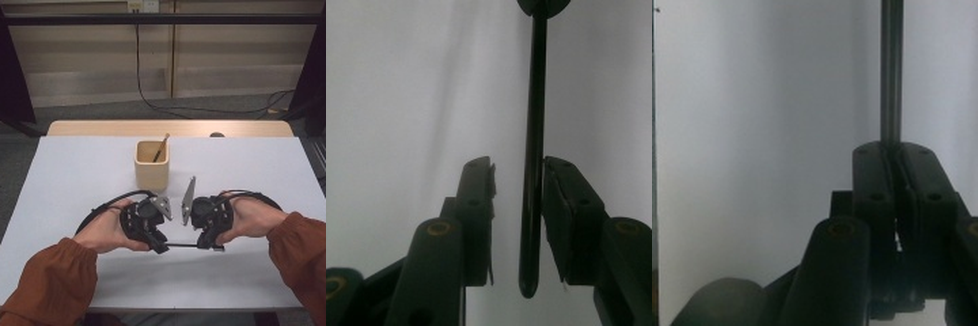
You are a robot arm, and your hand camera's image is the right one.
Operator: Please report the distance between the lens and the stick at [889, 43]. [inches]
Robot: about 3.8 inches
Operator: Please report the distance between the lens and the surface at [735, 35]. [inches]
Robot: about 6.4 inches
Operator: Please report the distance between the lens and the surface at [783, 110]. [inches]
Robot: about 6.4 inches
Operator: Please report the distance between the lens and the surface at [886, 166]. [inches]
Robot: about 3.8 inches
Operator: Please report the distance between the lens and the surface at [730, 272]. [inches]
Robot: about 7.1 inches
Operator: Please report the distance between the lens and the surface at [659, 268]. [inches]
Robot: about 7.4 inches
Operator: How far is it from the surface at [735, 35] over to the stick at [889, 43] in inches?
Robot: about 3.5 inches
Operator: So how far away from us is the surface at [884, 200] in this picture in inches?
Robot: about 3.1 inches
